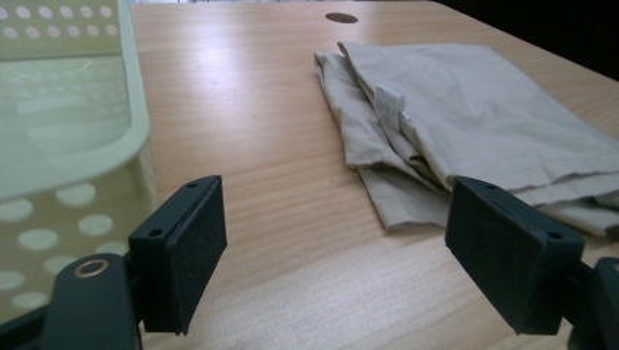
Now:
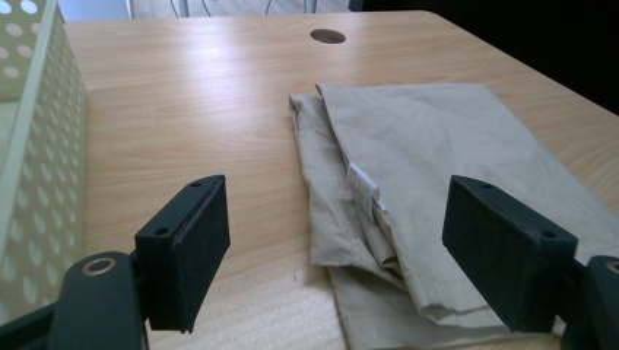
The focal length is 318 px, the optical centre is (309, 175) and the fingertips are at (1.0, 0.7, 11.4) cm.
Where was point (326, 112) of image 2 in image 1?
[349, 63]
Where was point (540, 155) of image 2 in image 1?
[541, 95]
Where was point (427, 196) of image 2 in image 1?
[442, 123]
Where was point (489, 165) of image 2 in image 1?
[497, 101]
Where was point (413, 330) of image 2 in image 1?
[436, 215]
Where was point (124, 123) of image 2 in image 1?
[169, 74]
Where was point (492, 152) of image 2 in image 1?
[498, 93]
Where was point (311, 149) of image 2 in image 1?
[337, 90]
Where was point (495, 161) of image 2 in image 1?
[502, 98]
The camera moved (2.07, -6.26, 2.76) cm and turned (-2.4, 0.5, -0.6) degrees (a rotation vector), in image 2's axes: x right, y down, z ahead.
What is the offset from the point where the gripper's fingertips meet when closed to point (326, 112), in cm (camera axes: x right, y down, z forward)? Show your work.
Match in image 1: (349, 63)
Lens distortion: small
Without the rotation = (349, 63) rotated by (2.4, -0.5, 0.6) degrees = (348, 48)
Shift in y = 48 − 112 = -64 px
Pixels from centre = 48 − 175 = -127 px
Depth = (focal length × move down − pixels from centre × move ahead) / shift = (318 × (-6.26) − (-127) × 2.76) / (-64) = (-1990.68 − (-350.52)) / (-64) = -1640.16 / (-64) = 25.6 cm
Right of the camera = (x − centre x) × depth / focal length = (326 − 309) × 25.6 / 318 = 1.4 cm
Down from the camera = (y − centre y) × depth / focal length = (112 − 175) × 25.6 / 318 = -5.1 cm
From the fingertips = (right, down, depth) − fingertips = (1.4, -5.1, 25.6) − (1.0, 0.7, 11.4) = (0.4, -5.8, 14.2) cm
Would closing now pinch that exact spot? no
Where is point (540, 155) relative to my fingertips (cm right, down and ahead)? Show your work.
Match in image 1: (541, 95)
Lens distortion: small
Without the rotation = (541, 95) rotated by (2.4, -0.5, 0.6) degrees = (540, 84)
Shift in y = 84 − 155 = -71 px
Pixels from centre = 84 − 175 = -91 px
Depth = (focal length × move down − pixels from centre × move ahead) / shift = (318 × (-6.26) − (-91) × 2.76) / (-71) = (-1990.68 − (-251.16)) / (-71) = -1739.52 / (-71) = 24.5 cm
Right of the camera ≈ 18.1 cm
Down from the camera ≈ -1.5 cm
From the fingertips = (right, down, depth) − fingertips = (18.1, -1.5, 24.5) − (1.0, 0.7, 11.4) = (17.1, -2.2, 13.1) cm
Would closing now pinch that exact spot? no
